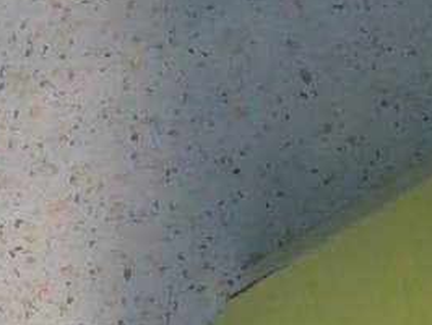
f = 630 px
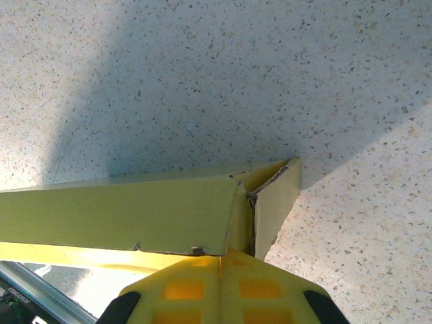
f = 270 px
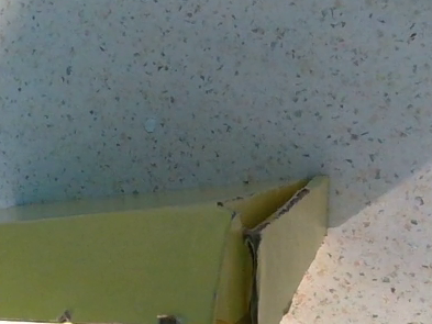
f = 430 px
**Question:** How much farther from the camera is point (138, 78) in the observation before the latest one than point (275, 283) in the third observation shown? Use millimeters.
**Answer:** 137

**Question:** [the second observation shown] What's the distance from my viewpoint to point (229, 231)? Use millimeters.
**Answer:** 84

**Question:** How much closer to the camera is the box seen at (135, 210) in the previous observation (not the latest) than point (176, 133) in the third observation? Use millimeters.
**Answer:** 135

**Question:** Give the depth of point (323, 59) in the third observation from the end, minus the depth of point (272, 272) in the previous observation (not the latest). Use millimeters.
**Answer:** 154

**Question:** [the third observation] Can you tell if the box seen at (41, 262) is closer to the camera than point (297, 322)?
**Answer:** Yes

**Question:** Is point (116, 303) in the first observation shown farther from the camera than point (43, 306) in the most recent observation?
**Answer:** Yes

